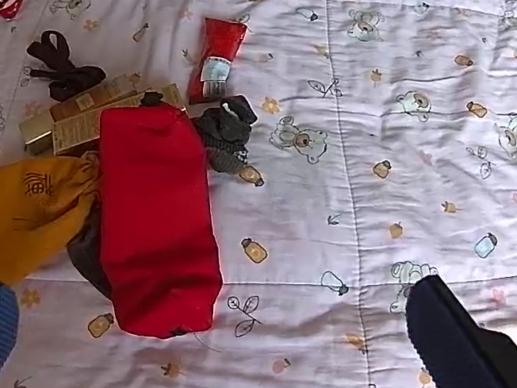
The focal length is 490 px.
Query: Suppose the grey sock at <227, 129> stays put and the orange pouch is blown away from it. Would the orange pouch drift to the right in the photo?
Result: No.
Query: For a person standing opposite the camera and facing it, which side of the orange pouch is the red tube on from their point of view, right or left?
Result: Left.
